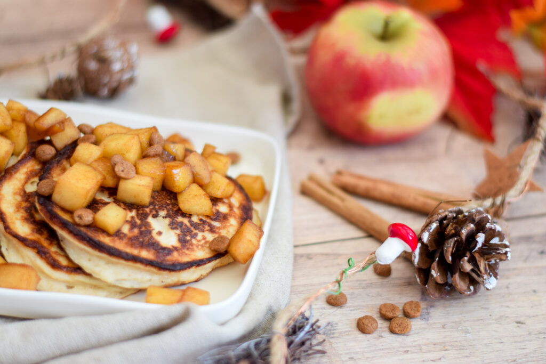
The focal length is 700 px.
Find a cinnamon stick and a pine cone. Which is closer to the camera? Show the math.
Cinnamon stick: at (394, 193), depth ≈ 41.3 cm
Pine cone: at (459, 252), depth ≈ 34.1 cm
Depths: 34.1 < 41.3
Answer: pine cone
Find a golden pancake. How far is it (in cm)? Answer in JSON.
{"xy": [145, 234], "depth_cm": 32.0}
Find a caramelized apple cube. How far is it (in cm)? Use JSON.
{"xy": [77, 186], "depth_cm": 31.0}
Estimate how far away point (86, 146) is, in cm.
33.4
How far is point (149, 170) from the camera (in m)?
0.34
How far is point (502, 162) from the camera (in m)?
0.39
